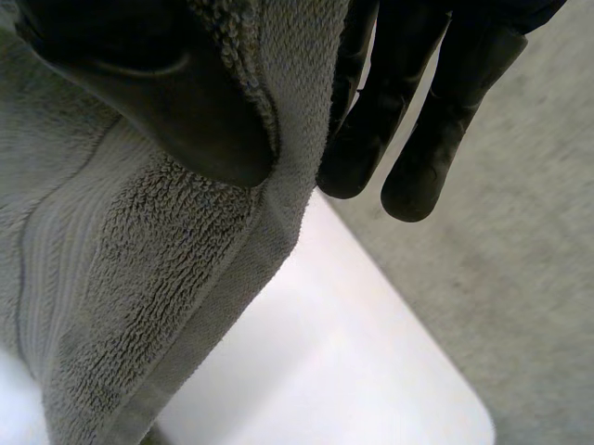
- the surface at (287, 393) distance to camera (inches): 16.3
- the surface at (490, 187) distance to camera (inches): 24.7
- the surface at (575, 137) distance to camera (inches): 21.8
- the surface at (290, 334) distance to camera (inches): 18.9
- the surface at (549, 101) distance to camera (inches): 22.2
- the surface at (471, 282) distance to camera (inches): 26.2
